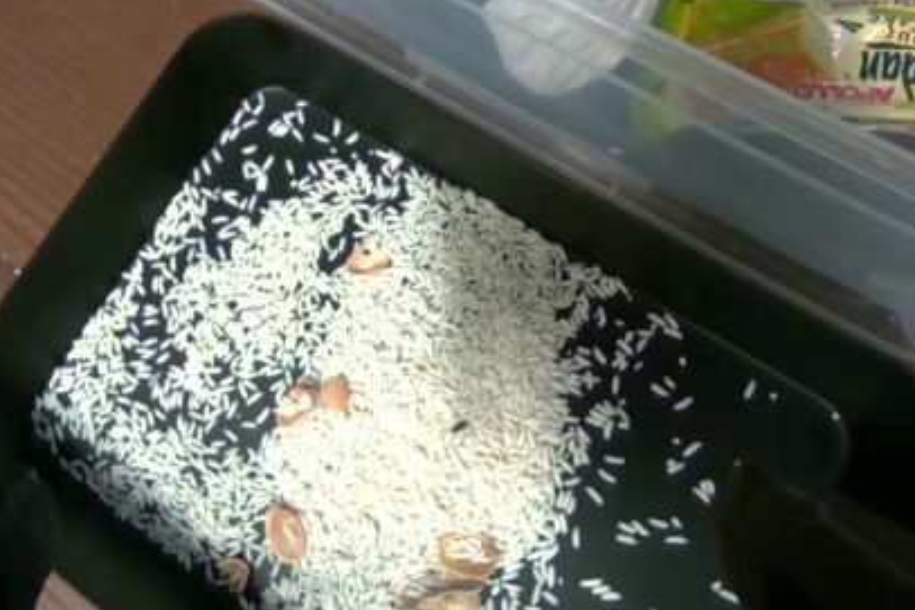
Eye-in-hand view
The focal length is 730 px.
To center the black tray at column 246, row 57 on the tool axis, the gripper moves 5.0cm left and 1.4cm up.
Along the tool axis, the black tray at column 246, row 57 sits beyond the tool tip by 20.6cm.
